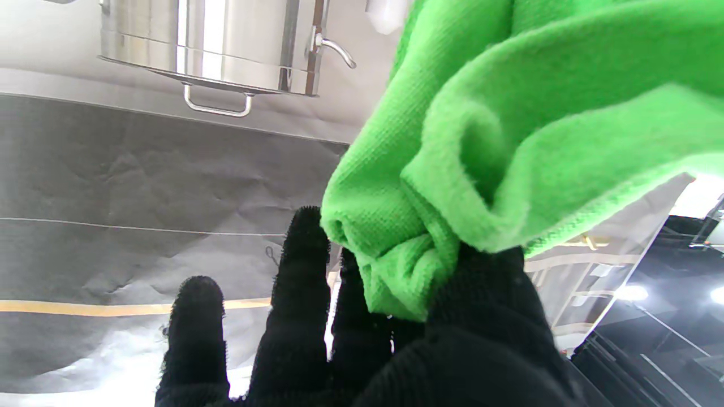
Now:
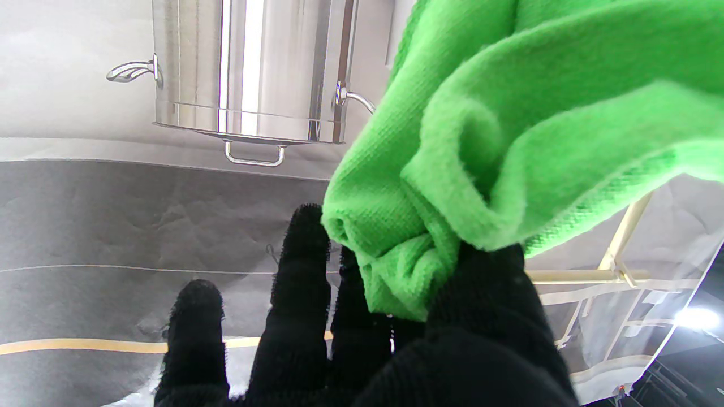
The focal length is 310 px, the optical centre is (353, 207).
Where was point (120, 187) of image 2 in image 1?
[59, 130]
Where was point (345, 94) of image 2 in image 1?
[320, 40]
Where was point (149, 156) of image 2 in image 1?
[94, 96]
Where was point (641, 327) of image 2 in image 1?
[587, 297]
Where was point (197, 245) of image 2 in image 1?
[152, 201]
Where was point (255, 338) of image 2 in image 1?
hidden
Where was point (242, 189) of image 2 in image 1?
[204, 140]
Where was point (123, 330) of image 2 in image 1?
[68, 292]
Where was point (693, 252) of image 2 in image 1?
[638, 229]
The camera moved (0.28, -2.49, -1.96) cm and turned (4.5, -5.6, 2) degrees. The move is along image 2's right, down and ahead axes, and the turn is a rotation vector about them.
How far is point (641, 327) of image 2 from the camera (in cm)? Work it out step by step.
Same point in image 1: (587, 297)
Lens distortion: small
With the camera's turn undone = (587, 297) rotated by (-4.5, 5.6, -2) degrees = (650, 323)
Parallax in x = 650 - 641 = 9 px, too small to triangulate
Estimated depth ≈ 100.1 cm
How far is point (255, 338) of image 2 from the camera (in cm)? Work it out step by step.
Same point in image 1: hidden, so can't triangulate
Estimated depth ≈ 57.6 cm
